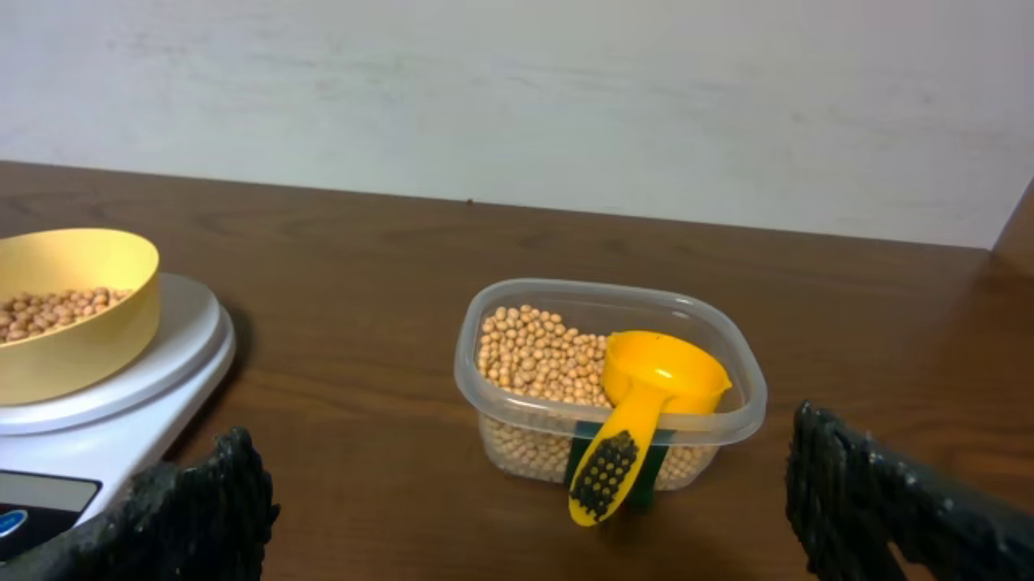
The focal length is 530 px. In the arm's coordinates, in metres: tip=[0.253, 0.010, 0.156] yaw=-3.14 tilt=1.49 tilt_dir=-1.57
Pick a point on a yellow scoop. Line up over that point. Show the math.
Yellow scoop: pixel (642, 409)
Where the gripper would land: below the picture
Error right in the picture: about 0.065 m
Error up in the picture: about 0.116 m
Picture right, in the arm's axes = (cos(yaw), sin(yaw)) = (cos(-3.14), sin(-3.14)) = (-1.000, -0.002)
Picture up, in the arm's axes = (-sin(yaw), cos(yaw)) = (0.002, -1.000)
Move = error right * picture right + error up * picture up = 0.065 * (-1.000, -0.002) + 0.116 * (0.002, -1.000) = (-0.065, -0.116) m
Goal = tip + move = (0.253, 0.010) + (-0.065, -0.116) = (0.188, -0.106) m
Distance to move = sqrt((-0.065)^2 + (-0.116)^2) = 0.133 m
Lined up before moving (within 0.02 m)? 0.133 >= 0.02, so no
